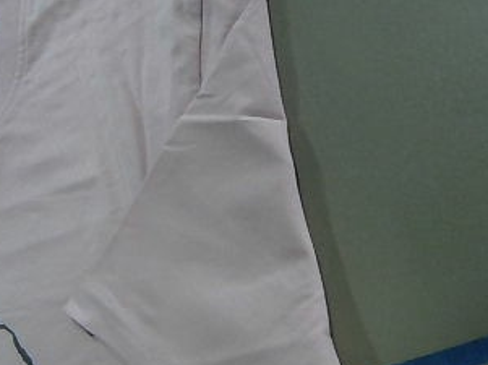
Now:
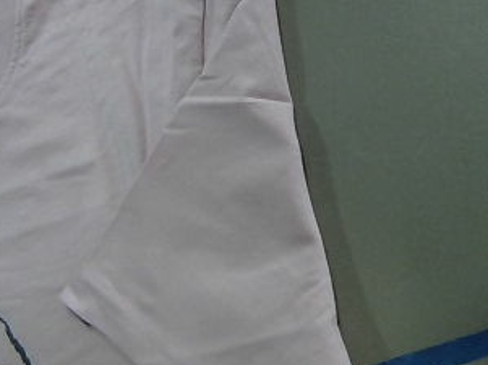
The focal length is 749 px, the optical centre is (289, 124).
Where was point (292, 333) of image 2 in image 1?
[287, 344]
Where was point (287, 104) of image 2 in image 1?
[281, 122]
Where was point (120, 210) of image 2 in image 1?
[122, 224]
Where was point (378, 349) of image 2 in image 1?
[369, 359]
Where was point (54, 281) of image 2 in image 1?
[59, 293]
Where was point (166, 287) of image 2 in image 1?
[166, 299]
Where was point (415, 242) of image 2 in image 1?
[405, 256]
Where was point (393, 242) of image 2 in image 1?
[383, 256]
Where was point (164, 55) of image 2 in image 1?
[163, 74]
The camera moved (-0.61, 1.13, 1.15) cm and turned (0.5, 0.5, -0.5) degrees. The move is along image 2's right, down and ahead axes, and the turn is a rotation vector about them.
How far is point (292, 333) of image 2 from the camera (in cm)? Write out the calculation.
In image 1: (287, 344)
Lens distortion: small
Without the rotation = (287, 344) rotated by (-0.5, -0.5, 0.5) degrees = (278, 351)
Shift in y = 351 - 333 = 18 px
Pixels from centre = 351 - 124 = 227 px
Depth = (focal length * move down - pixels from centre * move ahead) / shift = (749 * 1.13 - 227 * 1.15) / 18 = (846.37 - 261.05) / 18 = 585.32 / 18 = 32.5 cm
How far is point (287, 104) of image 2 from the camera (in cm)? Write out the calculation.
In image 1: (281, 122)
Lens distortion: small
Without the rotation = (281, 122) rotated by (-0.5, -0.5, 0.5) degrees = (274, 128)
Shift in y = 128 - 104 = 24 px
Pixels from centre = 128 - 124 = 4 px
Depth = (focal length * move down - pixels from centre * move ahead) / shift = (749 * 1.13 - 4 * 1.15) / 24 = (846.37 - 4.6) / 24 = 841.77 / 24 = 35.1 cm
